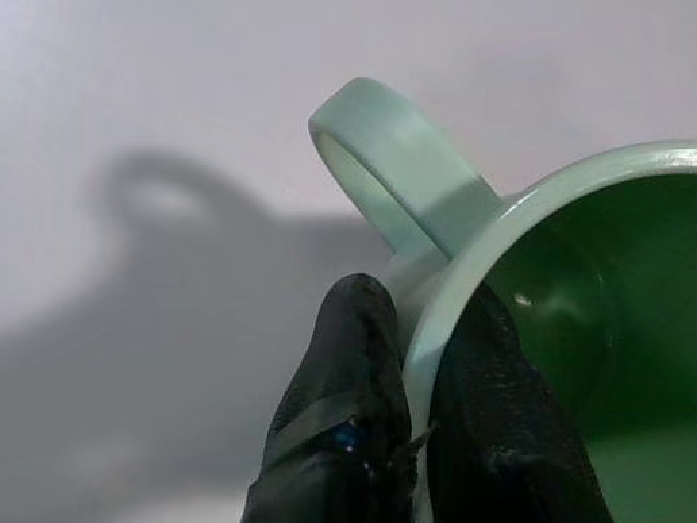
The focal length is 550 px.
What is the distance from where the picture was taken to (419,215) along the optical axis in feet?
0.28

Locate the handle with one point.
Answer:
[386, 160]

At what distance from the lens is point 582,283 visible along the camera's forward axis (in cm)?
14.3

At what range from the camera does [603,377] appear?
5.89 inches

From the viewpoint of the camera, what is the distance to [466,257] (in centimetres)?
7.2

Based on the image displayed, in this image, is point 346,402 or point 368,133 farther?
point 368,133

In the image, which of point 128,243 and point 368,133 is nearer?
point 368,133

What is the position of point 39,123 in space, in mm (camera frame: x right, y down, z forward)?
(-100, -45, 179)

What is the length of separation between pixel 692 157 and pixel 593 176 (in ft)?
0.04

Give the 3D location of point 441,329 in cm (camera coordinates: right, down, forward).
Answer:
(1.2, 0.9, 7.2)

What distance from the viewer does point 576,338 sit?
14.9cm

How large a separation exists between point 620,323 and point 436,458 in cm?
9.5

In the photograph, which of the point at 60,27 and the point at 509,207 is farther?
the point at 60,27

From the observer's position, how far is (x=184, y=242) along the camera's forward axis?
19.3 centimetres

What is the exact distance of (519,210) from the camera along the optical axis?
7.3 cm

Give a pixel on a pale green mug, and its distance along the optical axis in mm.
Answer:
(608, 288), 140 mm

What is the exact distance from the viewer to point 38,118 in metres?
0.18

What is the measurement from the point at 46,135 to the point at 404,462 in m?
0.17

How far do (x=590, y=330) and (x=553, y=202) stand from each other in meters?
0.09
